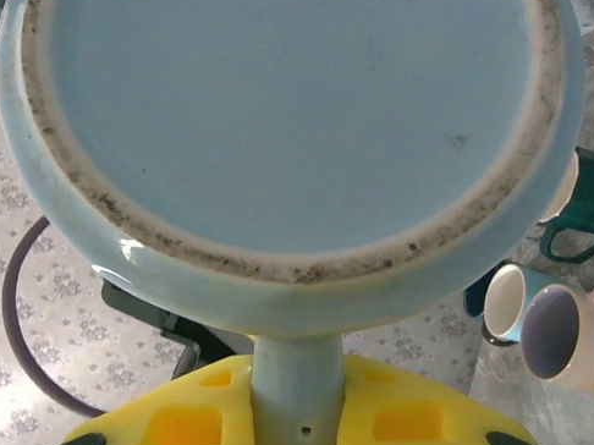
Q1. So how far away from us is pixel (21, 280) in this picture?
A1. Approximately 78.9 centimetres

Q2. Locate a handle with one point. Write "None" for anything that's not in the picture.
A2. (297, 394)

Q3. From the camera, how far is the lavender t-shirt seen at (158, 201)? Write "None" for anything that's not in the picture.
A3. None

